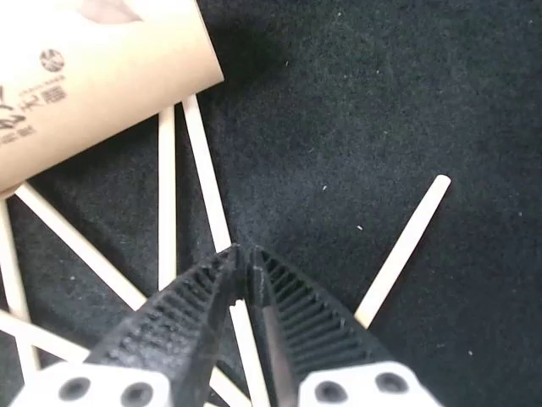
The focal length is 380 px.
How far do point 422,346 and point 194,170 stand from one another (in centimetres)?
10.5

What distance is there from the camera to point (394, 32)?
145 mm

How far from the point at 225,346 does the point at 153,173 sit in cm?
7.3

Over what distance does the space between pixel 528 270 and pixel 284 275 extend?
90 millimetres

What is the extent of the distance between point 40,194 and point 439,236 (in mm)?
158

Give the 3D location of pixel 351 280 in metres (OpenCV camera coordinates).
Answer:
(0.031, 0.030, 0.143)

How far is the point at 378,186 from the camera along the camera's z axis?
0.14m

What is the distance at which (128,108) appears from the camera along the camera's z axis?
5.23 inches

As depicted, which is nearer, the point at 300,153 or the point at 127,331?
the point at 127,331

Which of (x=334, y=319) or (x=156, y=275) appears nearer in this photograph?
(x=334, y=319)

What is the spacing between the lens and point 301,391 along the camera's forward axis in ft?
0.25

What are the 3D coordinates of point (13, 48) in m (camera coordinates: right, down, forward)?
(-0.073, -0.043, 0.111)

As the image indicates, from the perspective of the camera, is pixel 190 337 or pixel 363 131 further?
pixel 363 131

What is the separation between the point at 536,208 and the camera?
0.446ft

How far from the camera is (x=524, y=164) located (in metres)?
0.14

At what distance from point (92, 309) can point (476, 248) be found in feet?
0.48

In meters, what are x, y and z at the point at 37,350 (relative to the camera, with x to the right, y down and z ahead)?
(-0.092, 0.061, 0.155)

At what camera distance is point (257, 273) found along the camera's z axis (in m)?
0.12

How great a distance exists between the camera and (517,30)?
5.38 inches

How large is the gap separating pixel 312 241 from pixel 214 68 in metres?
0.07

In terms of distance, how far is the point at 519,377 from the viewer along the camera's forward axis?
13.4 cm
